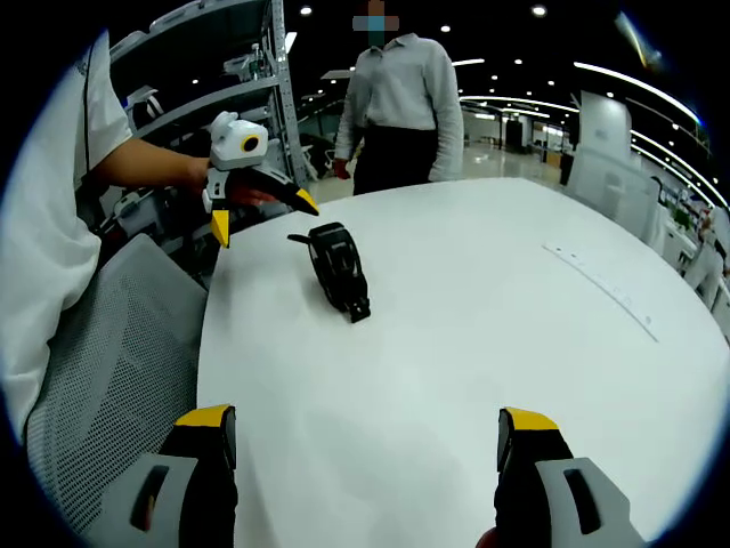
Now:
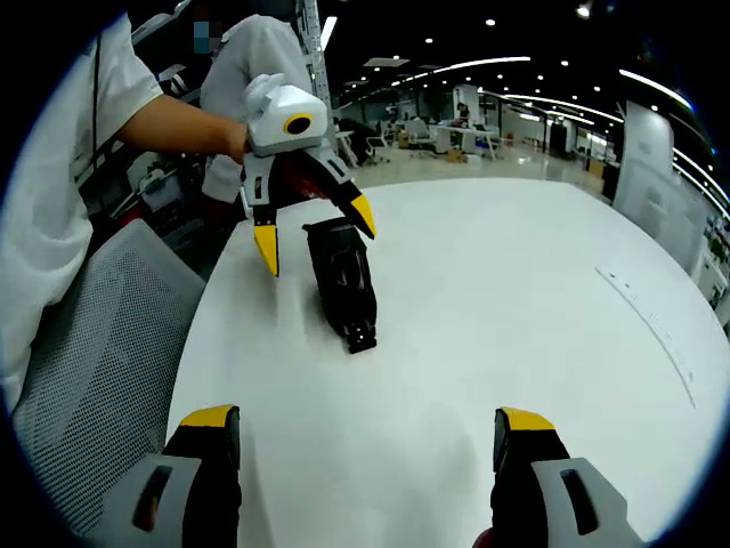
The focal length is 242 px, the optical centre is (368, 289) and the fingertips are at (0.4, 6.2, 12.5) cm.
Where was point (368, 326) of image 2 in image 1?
[363, 301]
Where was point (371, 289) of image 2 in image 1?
[362, 274]
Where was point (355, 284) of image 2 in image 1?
[351, 270]
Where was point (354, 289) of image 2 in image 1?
[350, 273]
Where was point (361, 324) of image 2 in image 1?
[356, 300]
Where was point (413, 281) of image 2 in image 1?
[391, 269]
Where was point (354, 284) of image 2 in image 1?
[350, 270]
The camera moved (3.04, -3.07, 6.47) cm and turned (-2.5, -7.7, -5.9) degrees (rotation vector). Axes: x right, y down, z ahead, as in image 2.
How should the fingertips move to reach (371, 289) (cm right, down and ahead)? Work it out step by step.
In image 1: (362, 274)
Lens distortion: small
With the camera's turn undone = (362, 274) rotated by (2.5, 7.7, 5.9) degrees = (397, 264)
Shift in x = 397 - 371 = 26 px
Pixels from centre = 397 - 368 = 29 px
Depth = (focal length × move right - pixels from centre × move ahead) / shift = (242 × 3.04 - 29 × 6.47) / 26 = (735.68 - 187.63) / 26 = 548.05 / 26 = 21.1 cm
Right of the camera = (x - centre x) × depth / focal length = (371 - 368) × 21.1 / 242 = 0.3 cm
Down from the camera = (y - centre y) × depth / focal length = (289 - 289) × 21.1 / 242 = 0.0 cm
Offset = (right, down, depth) - fingertips = (0.3, 0.0, 21.1) - (0.4, 6.2, 12.5) = (-0.1, -6.2, 8.6) cm
If I closed now, would that point be between the fingertips? no
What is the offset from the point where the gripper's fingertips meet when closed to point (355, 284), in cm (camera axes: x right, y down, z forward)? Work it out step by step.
In image 1: (351, 270)
Lens distortion: small
With the camera's turn undone = (351, 270) rotated by (2.5, 7.7, 5.9) degrees = (386, 259)
Shift in x = 386 - 355 = 31 px
Pixels from centre = 386 - 368 = 18 px
Depth = (focal length × move right - pixels from centre × move ahead) / shift = (242 × 3.04 - 18 × 6.47) / 31 = (735.68 - 116.46) / 31 = 619.22 / 31 = 20.0 cm
Right of the camera = (x - centre x) × depth / focal length = (355 - 368) × 20.0 / 242 = -1.1 cm
Down from the camera = (y - centre y) × depth / focal length = (284 - 289) × 20.0 / 242 = -0.4 cm
Offset = (right, down, depth) - fingertips = (-1.1, -0.4, 20.0) - (0.4, 6.2, 12.5) = (-1.5, -6.6, 7.5) cm
If I closed now, would that point be between the fingertips? no
